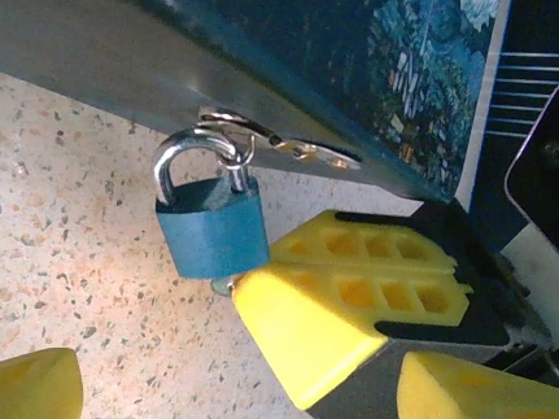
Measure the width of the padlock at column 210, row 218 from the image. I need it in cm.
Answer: 2.4 centimeters
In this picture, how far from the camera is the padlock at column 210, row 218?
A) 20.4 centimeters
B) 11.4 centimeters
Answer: B
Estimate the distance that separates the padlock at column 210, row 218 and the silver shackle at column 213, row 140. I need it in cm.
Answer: 1.8 centimeters
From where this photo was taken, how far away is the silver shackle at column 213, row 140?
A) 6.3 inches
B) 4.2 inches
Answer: B
